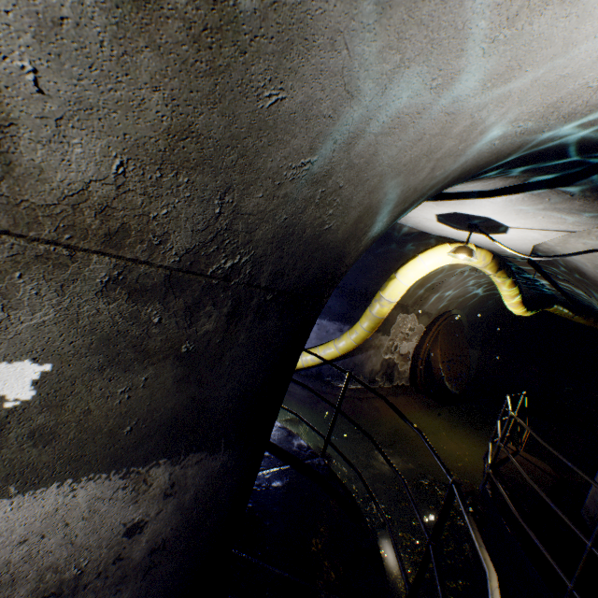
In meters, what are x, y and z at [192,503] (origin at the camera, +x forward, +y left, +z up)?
(1.61, 0.57, -1.10)

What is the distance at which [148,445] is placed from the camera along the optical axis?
130 centimetres

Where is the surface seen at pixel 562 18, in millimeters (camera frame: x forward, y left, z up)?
(966, -853, 907)

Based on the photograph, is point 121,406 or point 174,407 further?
point 174,407

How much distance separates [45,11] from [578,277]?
266 inches

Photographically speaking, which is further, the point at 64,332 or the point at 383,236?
the point at 383,236

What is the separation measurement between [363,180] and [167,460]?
1.54 meters

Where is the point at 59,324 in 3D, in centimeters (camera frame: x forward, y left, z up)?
(94, 75, -8)

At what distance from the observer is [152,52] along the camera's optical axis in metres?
0.70

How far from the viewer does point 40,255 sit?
2.73ft

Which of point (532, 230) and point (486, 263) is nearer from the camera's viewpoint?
point (532, 230)

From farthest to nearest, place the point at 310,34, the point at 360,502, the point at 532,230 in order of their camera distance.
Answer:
the point at 360,502 > the point at 532,230 > the point at 310,34

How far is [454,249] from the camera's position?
177 inches

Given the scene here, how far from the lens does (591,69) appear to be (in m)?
1.23

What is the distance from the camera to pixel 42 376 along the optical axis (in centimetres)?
96

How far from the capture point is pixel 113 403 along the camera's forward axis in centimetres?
114

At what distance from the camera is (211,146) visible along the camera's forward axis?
894 mm

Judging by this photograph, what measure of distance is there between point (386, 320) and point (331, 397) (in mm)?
2515

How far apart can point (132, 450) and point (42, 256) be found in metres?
0.87

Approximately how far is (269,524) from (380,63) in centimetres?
346

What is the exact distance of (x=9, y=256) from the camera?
0.80 meters

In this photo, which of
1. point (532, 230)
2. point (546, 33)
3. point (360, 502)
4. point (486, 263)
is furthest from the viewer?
point (486, 263)

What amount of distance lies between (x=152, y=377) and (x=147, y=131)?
2.91ft
